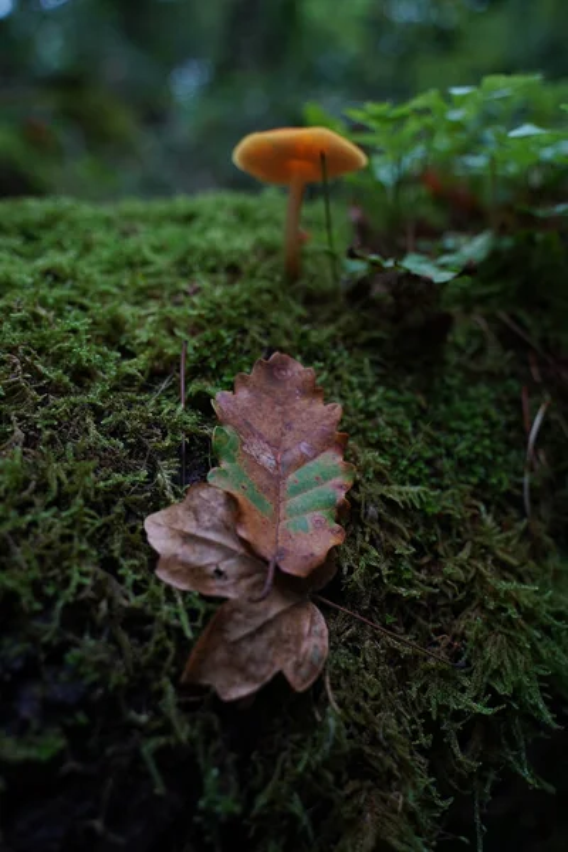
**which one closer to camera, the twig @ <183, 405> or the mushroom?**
twig

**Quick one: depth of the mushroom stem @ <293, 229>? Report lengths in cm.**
28

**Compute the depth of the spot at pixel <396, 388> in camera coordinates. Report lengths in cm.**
26

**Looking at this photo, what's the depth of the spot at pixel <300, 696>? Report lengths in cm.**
18

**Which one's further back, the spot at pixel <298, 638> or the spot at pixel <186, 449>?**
spot at pixel <186, 449>

